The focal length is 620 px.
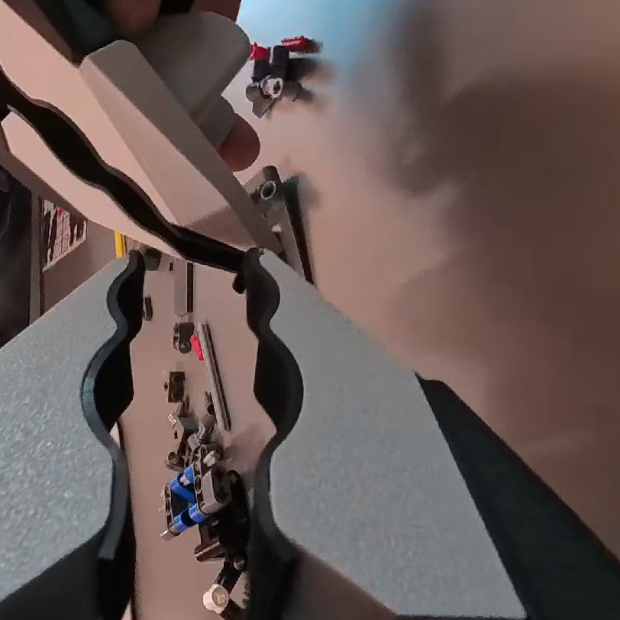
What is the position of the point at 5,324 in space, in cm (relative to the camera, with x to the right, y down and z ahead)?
(-33.1, 1.6, 61.5)

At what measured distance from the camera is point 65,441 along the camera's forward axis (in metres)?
0.078

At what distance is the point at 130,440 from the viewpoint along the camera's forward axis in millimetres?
360

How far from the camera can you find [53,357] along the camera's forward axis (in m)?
0.092

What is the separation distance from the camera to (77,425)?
8.1cm

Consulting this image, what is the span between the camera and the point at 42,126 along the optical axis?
17.1 cm

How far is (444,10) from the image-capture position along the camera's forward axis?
0.191 m

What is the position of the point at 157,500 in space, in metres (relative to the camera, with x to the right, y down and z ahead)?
(-0.084, 0.103, 0.319)

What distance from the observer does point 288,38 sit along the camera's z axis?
247 millimetres

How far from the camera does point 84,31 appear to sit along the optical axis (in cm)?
14.0

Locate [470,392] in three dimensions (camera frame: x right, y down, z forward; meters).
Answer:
(0.040, 0.022, 0.171)

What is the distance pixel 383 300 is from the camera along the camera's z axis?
19.9 cm
